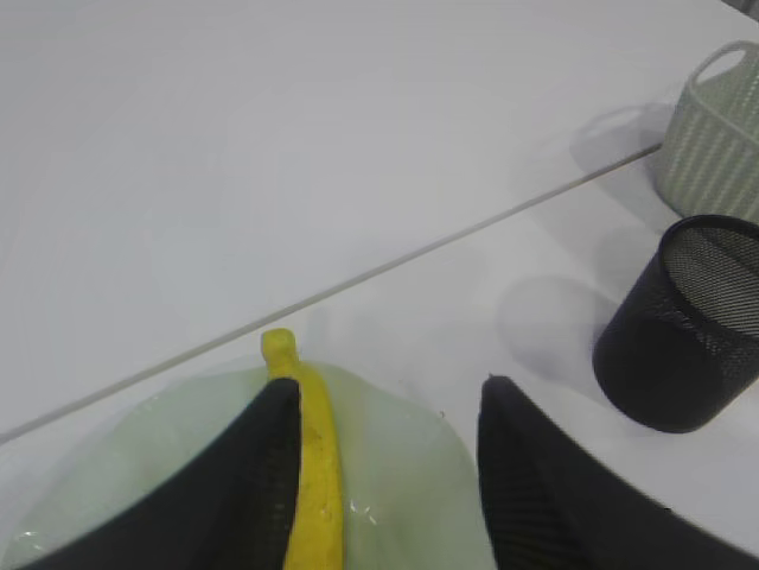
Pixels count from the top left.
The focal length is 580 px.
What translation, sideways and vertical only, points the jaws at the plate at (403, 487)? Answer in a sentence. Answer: Getting the TCP in line with the plate at (403, 487) takes 8 millimeters to the right and 138 millimeters down.
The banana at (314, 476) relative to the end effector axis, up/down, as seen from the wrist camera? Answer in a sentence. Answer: To line the gripper up with the banana at (314, 476) in its own frame, it must move 121 millimeters down.
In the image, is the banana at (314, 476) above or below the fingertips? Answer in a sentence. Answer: The banana at (314, 476) appears below the fingertips in the image.
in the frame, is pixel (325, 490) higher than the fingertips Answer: No.
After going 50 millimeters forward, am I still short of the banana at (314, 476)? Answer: Yes
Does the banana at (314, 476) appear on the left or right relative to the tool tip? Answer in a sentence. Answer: The side of the gripper that the banana at (314, 476) is on is the left.
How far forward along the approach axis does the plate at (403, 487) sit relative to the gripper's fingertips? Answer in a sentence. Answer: Counting only the direction the gripper points, the plate at (403, 487) is ahead of the jaw tips by 134 millimeters.
